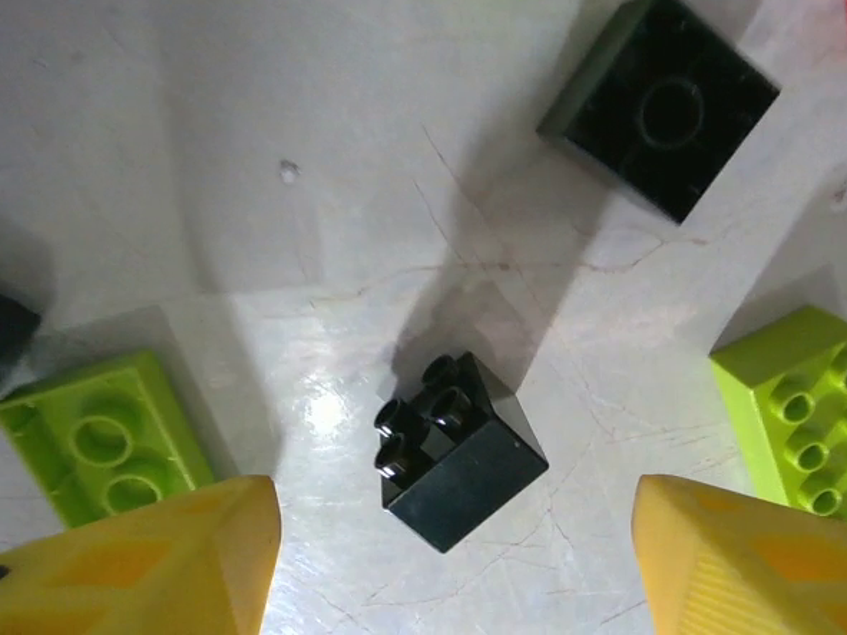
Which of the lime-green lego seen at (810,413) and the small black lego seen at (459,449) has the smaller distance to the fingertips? the small black lego
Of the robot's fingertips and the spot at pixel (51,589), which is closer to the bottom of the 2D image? the spot at pixel (51,589)
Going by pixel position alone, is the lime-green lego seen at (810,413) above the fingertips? yes
